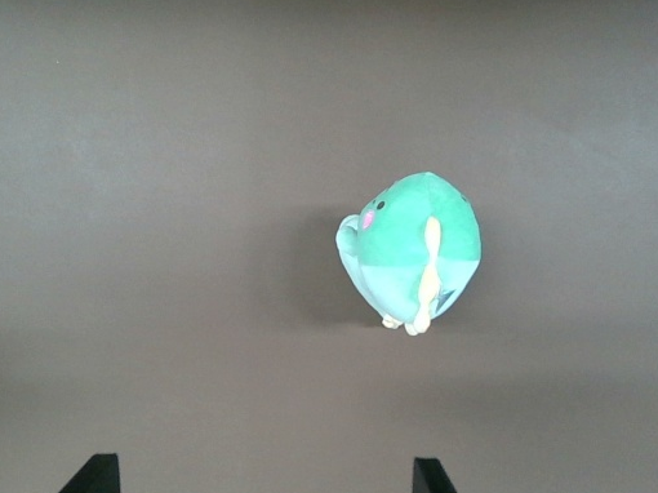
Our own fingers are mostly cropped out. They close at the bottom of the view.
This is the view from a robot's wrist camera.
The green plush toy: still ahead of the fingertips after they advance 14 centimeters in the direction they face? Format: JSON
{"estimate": true}
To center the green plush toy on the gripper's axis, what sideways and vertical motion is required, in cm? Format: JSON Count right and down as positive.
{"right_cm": 9.6, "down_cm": -6.2}
